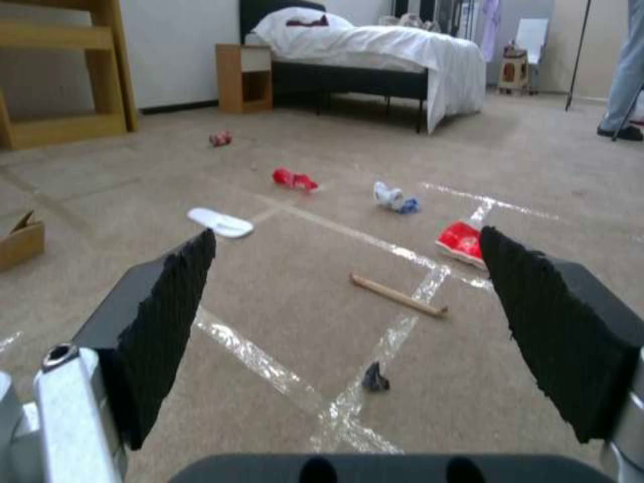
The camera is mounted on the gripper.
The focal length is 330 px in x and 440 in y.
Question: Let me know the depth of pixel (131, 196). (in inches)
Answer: Maybe 51.2 inches.

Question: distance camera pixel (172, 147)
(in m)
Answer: Roughly 1.926 metres.

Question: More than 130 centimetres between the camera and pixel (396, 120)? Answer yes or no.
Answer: yes

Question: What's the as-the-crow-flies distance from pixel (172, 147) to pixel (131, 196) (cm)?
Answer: Roughly 69.9 centimetres.

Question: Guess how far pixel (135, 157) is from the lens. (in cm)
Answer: The camera is 172.4 centimetres from pixel (135, 157).

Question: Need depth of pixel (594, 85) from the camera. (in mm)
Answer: About 4871 millimetres.

